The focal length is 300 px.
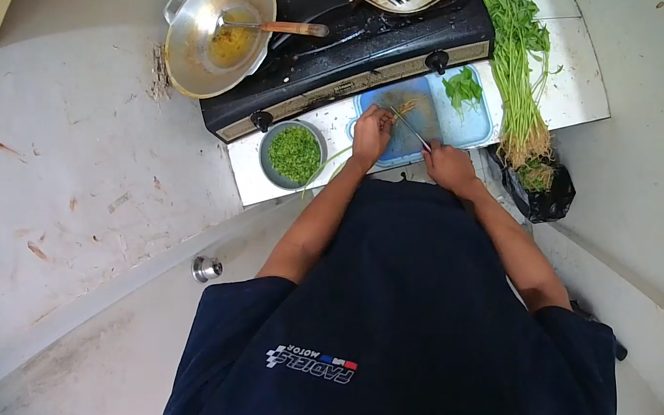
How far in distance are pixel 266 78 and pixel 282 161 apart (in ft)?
0.703

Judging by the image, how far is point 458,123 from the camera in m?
0.638

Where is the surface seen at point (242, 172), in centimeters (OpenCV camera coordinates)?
(-26.0, -9.7, 82.2)

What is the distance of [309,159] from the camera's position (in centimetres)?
71.4

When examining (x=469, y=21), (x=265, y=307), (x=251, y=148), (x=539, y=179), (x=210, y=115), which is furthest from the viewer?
(x=539, y=179)

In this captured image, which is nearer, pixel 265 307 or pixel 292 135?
pixel 265 307

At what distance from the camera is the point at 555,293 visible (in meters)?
0.332

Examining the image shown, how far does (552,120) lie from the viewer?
22.75 inches

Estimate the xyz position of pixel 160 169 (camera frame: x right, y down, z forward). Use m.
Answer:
(-0.371, -0.073, 0.556)

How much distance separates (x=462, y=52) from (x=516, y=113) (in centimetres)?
19.4

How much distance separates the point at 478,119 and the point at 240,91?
1.878 feet

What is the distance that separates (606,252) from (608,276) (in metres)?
0.083

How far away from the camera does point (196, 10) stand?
0.540 meters

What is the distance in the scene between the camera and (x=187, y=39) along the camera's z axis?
0.574 meters

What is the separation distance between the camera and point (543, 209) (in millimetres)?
955

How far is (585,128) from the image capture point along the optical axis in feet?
2.186

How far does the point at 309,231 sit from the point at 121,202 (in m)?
0.362

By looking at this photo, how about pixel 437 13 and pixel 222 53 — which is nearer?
pixel 437 13

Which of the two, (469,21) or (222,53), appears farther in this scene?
(222,53)

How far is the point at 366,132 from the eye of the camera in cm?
59.3

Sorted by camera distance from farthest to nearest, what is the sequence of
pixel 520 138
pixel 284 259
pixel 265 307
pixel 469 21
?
pixel 520 138 > pixel 469 21 > pixel 284 259 > pixel 265 307

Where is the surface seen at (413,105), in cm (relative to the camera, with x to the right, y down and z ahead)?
(18.2, -23.3, 62.9)

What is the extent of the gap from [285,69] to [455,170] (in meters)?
0.421
